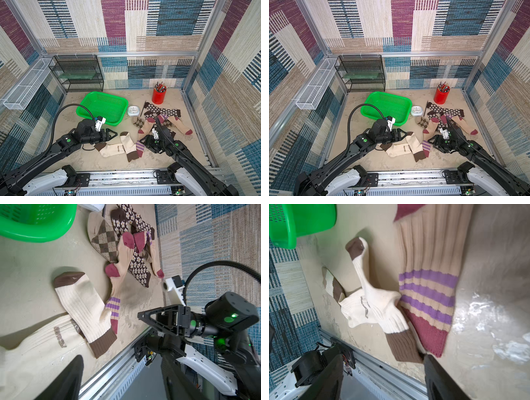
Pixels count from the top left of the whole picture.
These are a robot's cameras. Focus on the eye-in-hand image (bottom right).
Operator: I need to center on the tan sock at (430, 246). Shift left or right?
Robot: right
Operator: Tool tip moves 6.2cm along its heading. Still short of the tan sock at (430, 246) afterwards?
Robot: yes
